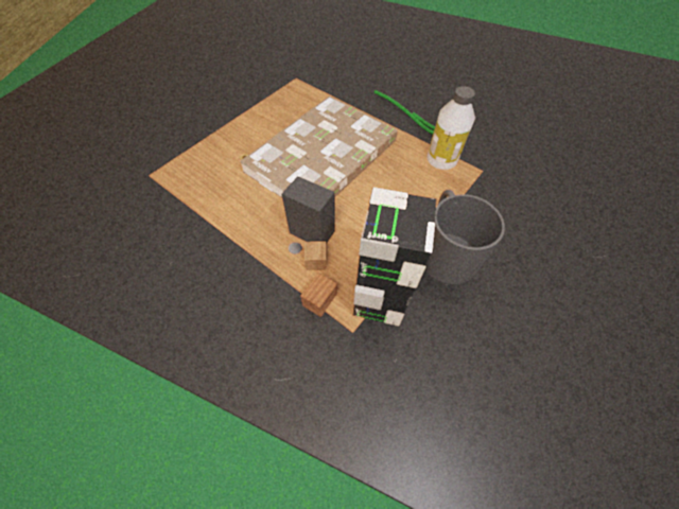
[INFO] camera range to the box at [393, 253] (millimetres): 323
[INFO] relative depth the bottle at [452, 129] wrt the block at [319, 294] (millimetres): 103
[INFO] viewer distance to the spot at pixel [378, 89] (millimetres): 760
